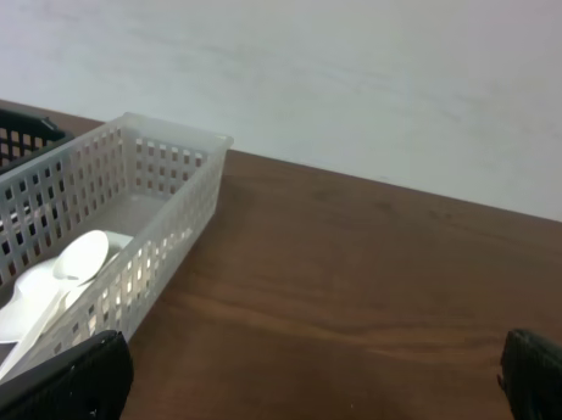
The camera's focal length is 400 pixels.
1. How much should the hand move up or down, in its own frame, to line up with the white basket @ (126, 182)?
77 mm down
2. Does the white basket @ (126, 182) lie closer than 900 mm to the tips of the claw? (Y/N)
Y
